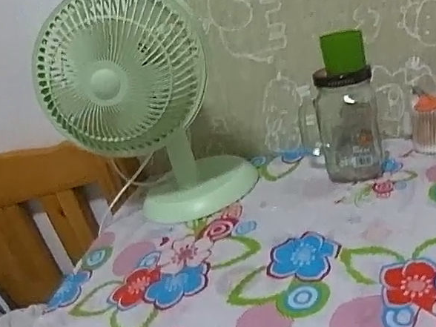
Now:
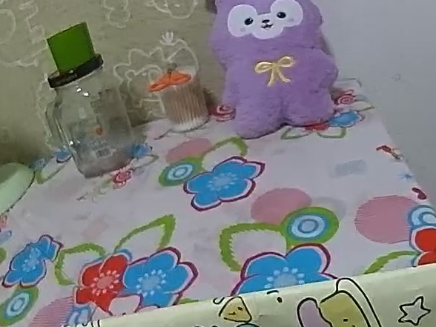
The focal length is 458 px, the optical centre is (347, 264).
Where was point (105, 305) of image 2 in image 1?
[429, 308]
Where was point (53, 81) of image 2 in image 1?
[321, 81]
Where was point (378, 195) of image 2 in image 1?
out of view
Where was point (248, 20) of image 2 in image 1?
out of view
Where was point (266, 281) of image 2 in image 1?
out of view
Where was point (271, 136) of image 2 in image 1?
out of view
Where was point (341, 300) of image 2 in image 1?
out of view
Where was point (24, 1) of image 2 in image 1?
out of view
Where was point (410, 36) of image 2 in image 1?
out of view
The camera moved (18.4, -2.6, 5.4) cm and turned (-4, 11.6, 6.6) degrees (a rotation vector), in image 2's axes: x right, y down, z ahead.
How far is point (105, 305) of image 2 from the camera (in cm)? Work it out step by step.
Match in image 1: (429, 308)
Lens distortion: too large to triangulate
Depth: about 32.6 cm
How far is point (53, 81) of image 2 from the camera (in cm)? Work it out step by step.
Match in image 1: (321, 81)
Lens distortion: too large to triangulate
Depth: about 41.4 cm
